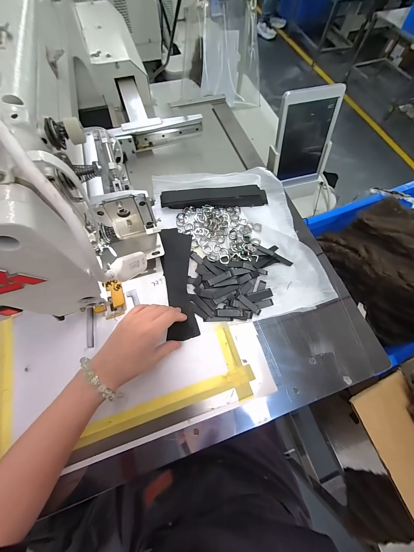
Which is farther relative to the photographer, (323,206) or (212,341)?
(323,206)

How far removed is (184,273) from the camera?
14.97 inches

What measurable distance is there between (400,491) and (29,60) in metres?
0.73

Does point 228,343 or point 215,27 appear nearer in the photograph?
point 228,343

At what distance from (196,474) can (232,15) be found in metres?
1.13

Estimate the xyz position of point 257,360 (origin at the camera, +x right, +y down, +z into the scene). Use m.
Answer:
(0.081, 0.135, 0.344)

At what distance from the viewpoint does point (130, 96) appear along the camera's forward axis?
52.3cm

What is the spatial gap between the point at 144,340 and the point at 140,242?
196 millimetres

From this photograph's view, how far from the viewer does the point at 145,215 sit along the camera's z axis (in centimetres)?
39.6

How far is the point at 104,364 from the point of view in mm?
256

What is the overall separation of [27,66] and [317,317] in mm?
494

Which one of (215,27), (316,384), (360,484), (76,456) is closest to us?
(76,456)

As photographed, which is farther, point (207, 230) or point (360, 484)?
point (360, 484)

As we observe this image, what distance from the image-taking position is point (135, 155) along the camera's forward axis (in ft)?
1.67

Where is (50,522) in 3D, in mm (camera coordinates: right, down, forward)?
(-581, 913, 795)

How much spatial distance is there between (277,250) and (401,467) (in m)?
0.40

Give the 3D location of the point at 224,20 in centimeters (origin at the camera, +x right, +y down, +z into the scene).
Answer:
(5.0, -74.2, 62.4)

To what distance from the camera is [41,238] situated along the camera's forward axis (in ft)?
0.49

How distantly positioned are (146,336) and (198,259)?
18.1 centimetres

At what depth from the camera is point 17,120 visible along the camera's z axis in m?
0.17

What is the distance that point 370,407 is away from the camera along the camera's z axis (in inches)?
14.24

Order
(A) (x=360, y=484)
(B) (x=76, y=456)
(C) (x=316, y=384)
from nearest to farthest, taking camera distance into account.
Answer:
(B) (x=76, y=456)
(C) (x=316, y=384)
(A) (x=360, y=484)

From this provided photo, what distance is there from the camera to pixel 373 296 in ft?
1.54
